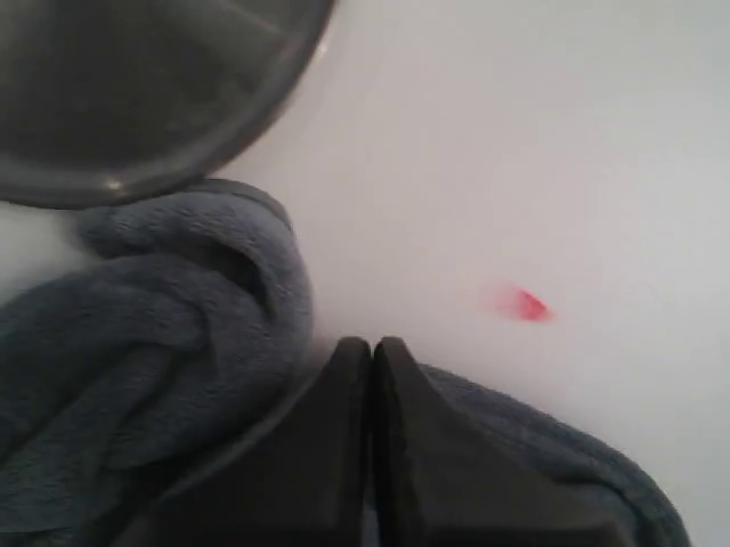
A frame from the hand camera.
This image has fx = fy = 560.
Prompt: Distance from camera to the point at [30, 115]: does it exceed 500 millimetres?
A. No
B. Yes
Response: A. No

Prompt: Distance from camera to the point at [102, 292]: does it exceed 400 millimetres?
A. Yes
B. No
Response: B. No

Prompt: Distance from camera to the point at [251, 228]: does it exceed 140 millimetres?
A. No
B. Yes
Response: B. Yes

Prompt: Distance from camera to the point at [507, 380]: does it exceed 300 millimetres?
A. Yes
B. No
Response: B. No

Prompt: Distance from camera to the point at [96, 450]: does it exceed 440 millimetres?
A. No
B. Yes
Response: A. No

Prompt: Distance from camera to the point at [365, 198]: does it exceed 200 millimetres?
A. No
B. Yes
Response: B. Yes

